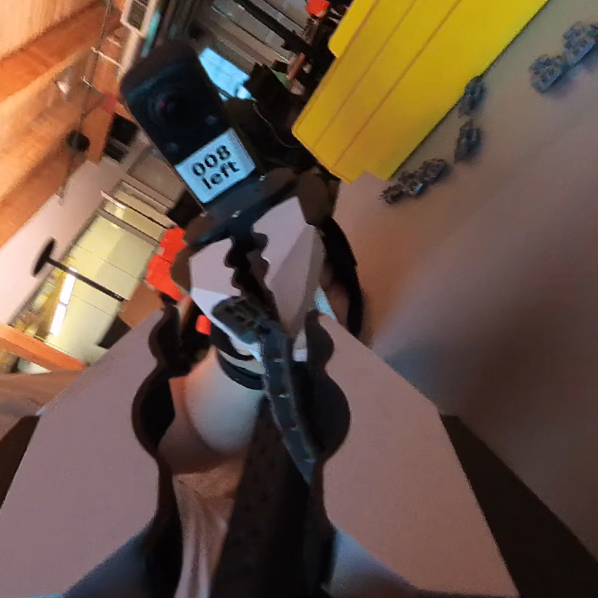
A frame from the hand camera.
* **nearest pick (the point at (x=222, y=359), the point at (x=143, y=82)):** point at (x=143, y=82)
* **Euclidean the track strip at (x=287, y=392)–the point at (x=143, y=82) (centimeters):** 18.4
* **depth to the track strip at (x=287, y=392) (centimeters):** 14.7
* **est. distance the point at (x=196, y=245) to the point at (x=193, y=80) (centimeters):** 8.1
* **the point at (x=381, y=164) distance from the point at (x=340, y=68) (centimeters):** 9.2
* **depth to the point at (x=340, y=68) (centimeters):** 41.2
